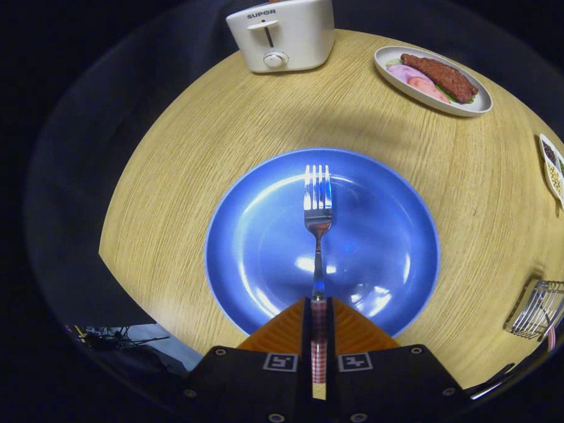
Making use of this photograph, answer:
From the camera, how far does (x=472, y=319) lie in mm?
114

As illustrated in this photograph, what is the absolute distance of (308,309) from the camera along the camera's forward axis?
0.121 metres

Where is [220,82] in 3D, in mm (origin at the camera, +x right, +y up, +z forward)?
(-123, 256, 275)

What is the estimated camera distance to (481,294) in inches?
4.67

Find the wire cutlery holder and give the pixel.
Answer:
(542, 309)

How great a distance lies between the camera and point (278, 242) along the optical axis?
0.181 meters

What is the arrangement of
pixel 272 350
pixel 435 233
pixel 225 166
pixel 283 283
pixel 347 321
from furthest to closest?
pixel 225 166 > pixel 283 283 > pixel 435 233 > pixel 347 321 > pixel 272 350

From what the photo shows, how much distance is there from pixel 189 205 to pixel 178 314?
157 millimetres

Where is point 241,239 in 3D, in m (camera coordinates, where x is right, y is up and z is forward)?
(-0.039, -0.030, 0.188)

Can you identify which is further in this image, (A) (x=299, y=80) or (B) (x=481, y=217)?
(A) (x=299, y=80)

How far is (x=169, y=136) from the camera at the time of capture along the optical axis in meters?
0.266

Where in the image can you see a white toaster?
[282, 34]

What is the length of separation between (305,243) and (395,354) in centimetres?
13.0

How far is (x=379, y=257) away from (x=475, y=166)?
176mm

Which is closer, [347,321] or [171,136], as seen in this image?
[347,321]

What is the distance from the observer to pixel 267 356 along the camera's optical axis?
0.066 m

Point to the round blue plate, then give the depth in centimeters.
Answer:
(265,248), 18.3 centimeters

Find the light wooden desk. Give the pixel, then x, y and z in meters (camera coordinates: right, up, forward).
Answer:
(196, 155), at (-0.113, 0.083, 0.239)

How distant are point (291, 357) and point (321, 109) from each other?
10.28 inches

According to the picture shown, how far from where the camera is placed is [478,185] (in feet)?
0.476

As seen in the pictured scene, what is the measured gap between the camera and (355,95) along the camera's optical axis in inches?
8.17

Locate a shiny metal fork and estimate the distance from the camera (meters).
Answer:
(318,217), 0.164 meters
